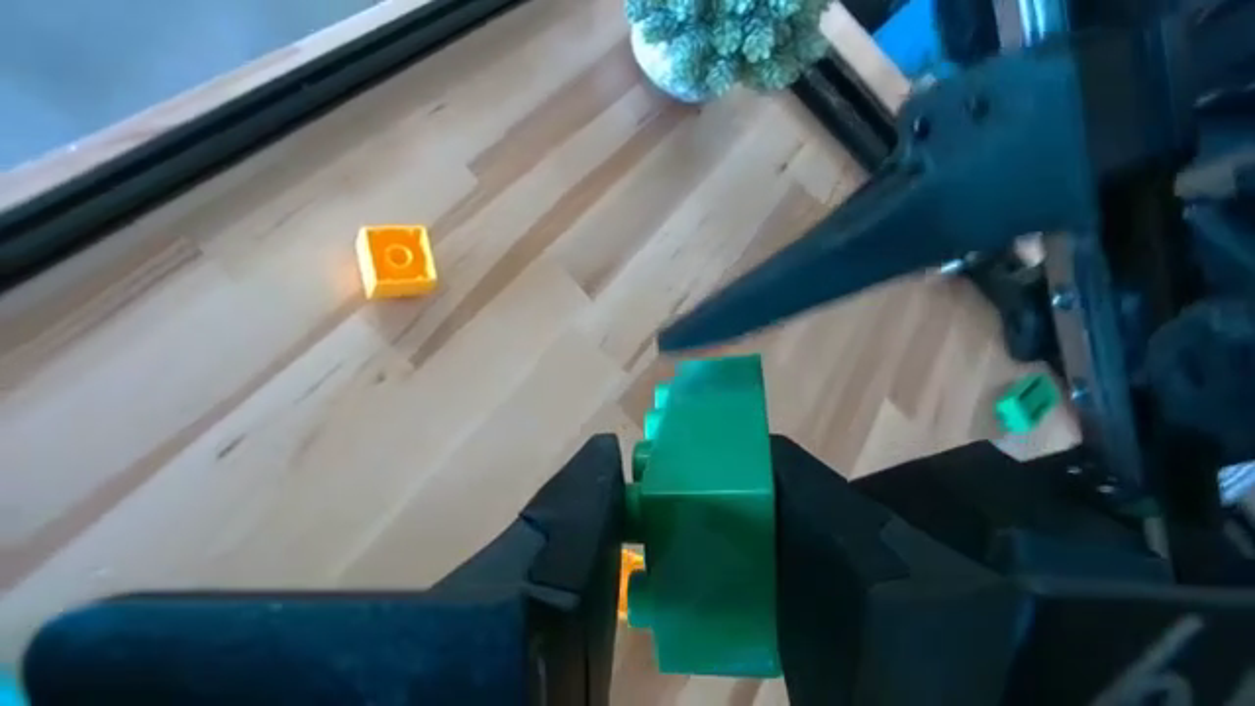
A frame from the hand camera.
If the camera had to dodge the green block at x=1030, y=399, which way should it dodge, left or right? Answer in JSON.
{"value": "left"}
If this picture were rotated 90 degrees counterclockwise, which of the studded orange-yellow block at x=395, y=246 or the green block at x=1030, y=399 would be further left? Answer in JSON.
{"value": "the studded orange-yellow block"}
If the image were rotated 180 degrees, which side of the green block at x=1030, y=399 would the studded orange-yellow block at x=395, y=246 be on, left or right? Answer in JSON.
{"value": "right"}
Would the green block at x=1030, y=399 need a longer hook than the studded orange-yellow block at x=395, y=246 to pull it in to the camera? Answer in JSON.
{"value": "yes"}
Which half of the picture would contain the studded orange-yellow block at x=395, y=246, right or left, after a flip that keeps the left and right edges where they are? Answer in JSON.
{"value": "left"}
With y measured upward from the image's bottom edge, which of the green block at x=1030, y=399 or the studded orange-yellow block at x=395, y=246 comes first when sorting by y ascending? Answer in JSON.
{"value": "the green block"}
